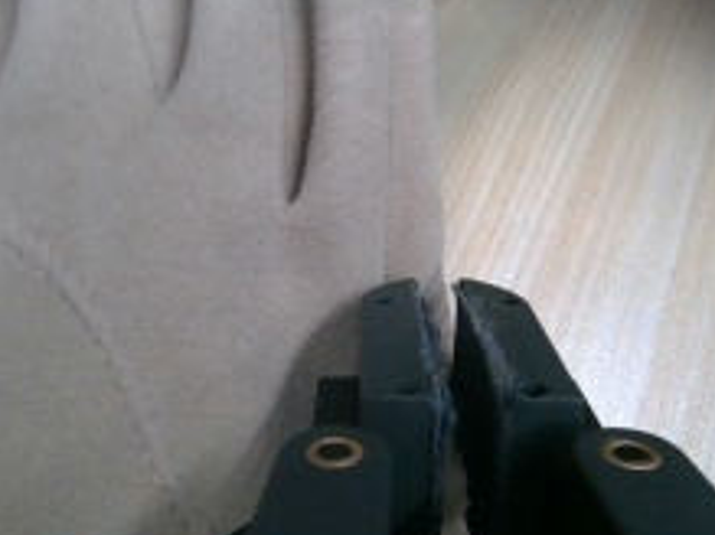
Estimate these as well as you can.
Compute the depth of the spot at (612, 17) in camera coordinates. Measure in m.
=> 0.193 m
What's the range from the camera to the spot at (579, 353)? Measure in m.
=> 0.139 m
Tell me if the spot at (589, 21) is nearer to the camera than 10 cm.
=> no
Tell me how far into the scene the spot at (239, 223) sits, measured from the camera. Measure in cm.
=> 12.0 cm
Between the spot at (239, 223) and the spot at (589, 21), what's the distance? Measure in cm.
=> 12.2 cm
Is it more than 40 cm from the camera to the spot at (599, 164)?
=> no
